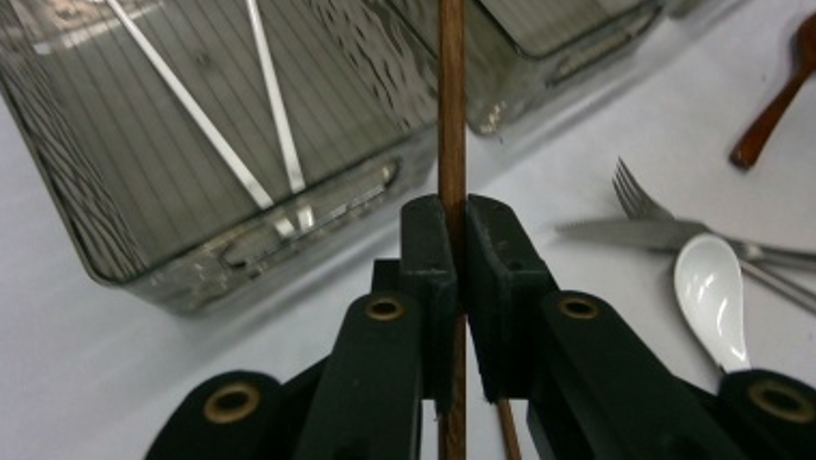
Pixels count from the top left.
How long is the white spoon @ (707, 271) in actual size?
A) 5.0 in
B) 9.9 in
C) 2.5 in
C
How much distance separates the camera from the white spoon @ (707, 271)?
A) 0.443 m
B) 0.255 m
B
